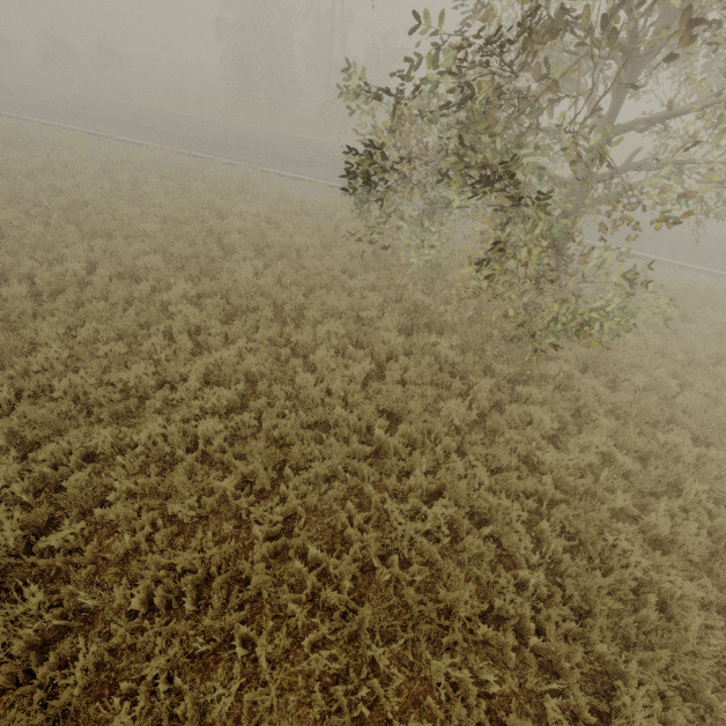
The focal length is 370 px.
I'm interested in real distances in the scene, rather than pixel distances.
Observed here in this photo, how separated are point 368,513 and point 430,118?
5.46 metres

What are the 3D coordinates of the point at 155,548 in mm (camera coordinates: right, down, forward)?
(-2596, 2320, 4637)

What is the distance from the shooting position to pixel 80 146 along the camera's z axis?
55.2ft

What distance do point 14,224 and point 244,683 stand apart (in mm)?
13094

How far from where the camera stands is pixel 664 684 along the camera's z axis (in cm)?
412

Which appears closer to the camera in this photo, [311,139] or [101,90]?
[311,139]

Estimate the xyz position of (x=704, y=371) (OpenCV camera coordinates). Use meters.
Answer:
(8.11, 0.20, 8.78)

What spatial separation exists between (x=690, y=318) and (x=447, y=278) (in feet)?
23.5

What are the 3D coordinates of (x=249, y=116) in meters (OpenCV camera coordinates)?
(-7.97, -17.30, 25.86)

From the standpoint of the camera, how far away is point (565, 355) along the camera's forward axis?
873 cm

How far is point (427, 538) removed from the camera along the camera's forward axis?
5.46 m

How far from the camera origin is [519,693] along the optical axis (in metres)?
4.25

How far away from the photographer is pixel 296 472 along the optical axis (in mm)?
6049

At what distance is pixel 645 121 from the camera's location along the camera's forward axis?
6750 millimetres

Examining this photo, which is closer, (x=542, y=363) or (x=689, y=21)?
(x=689, y=21)

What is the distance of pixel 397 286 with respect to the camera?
400 inches

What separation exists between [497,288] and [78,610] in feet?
24.7

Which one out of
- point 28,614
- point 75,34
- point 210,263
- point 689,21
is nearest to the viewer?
point 689,21

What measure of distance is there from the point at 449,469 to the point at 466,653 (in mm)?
2535

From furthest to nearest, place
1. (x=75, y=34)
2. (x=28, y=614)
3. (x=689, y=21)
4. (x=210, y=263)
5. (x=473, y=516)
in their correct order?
(x=75, y=34) > (x=210, y=263) > (x=473, y=516) > (x=28, y=614) > (x=689, y=21)

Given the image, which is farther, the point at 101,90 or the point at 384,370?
the point at 101,90

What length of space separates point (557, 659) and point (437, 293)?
779cm

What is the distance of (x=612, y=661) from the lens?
14.4 feet
